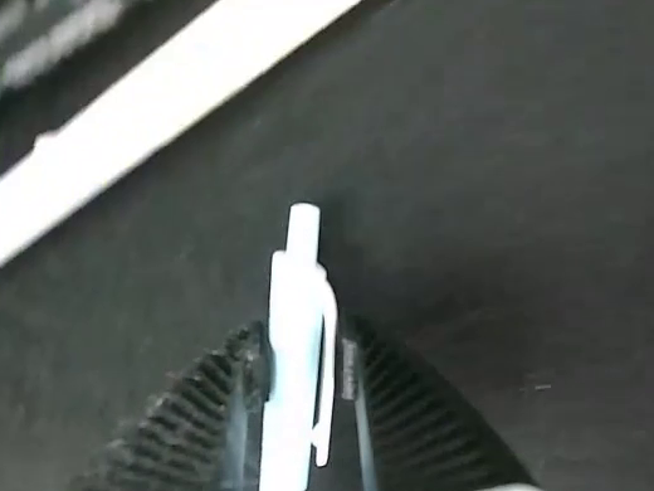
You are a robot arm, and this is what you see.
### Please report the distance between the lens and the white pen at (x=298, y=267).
Close to 12.3 cm.

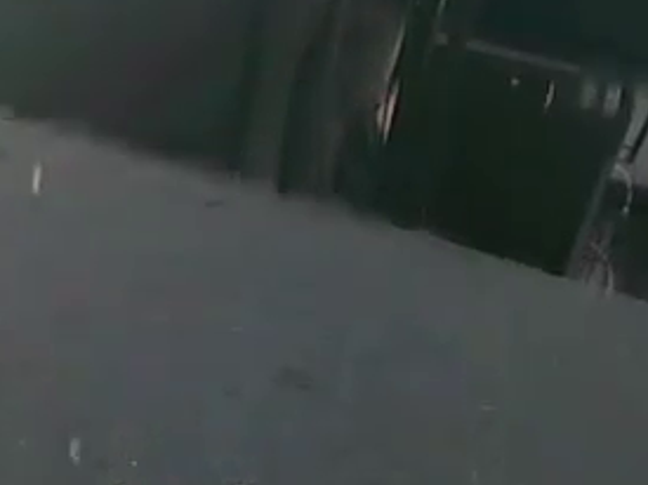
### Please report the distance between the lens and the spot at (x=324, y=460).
Close to 34.8 cm.

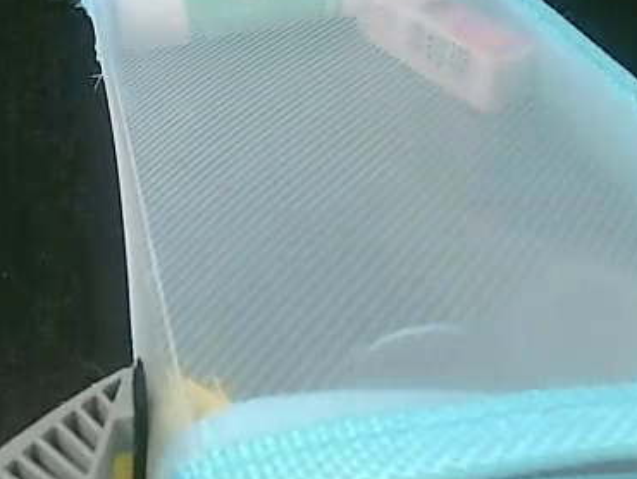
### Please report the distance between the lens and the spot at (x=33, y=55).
Close to 27.4 cm.

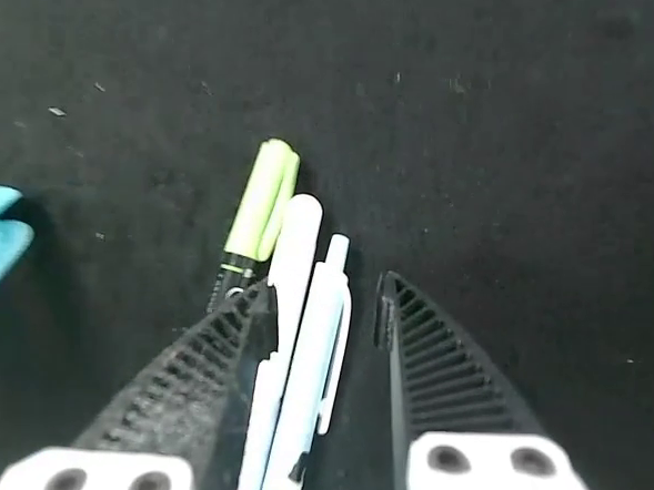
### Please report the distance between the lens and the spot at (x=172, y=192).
Close to 19.0 cm.

